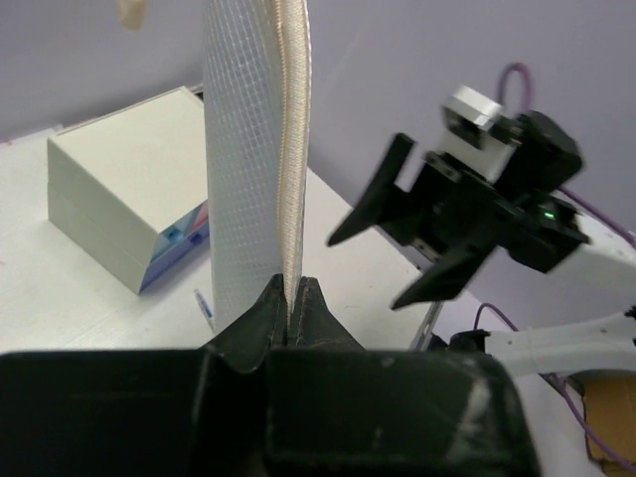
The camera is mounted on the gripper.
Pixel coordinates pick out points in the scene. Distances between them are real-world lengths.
Prompt: Find the distance between pixel (71,47) and pixel (72,79).
Response: Around 5.8 cm.

Prompt: Find the distance between pixel (421,280) and the camera.
Response: It's about 32.1 cm away.

Prompt: What is the distance between the camera and pixel (316,82)?
Response: Looks like 83.7 cm.

Prompt: Which sits closer to the camera, pixel (305,285) or pixel (71,47), in this frame?
Response: Pixel (305,285) is closest.

Prompt: Tell me which of pixel (532,112) and pixel (72,79) is more distant from the lens.
Response: Pixel (72,79), I'd say.

Prompt: What is the depth value of pixel (562,150)?
Response: Close to 34.1 cm.

